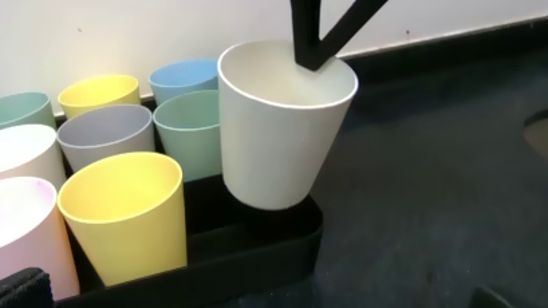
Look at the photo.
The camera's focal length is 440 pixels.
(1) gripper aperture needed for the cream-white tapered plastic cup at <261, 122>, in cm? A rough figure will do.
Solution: I'd put it at 6 cm.
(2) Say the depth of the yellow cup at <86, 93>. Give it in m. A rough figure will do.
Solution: Depth: 0.43 m.
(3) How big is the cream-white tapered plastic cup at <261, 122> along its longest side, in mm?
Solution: It comes to about 99 mm.
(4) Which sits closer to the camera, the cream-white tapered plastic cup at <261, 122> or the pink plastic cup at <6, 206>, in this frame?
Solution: the cream-white tapered plastic cup
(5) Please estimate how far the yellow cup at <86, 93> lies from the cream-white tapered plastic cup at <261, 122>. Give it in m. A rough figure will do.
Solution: About 0.27 m apart.
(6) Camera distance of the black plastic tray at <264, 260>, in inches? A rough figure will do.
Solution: Close to 11 in.
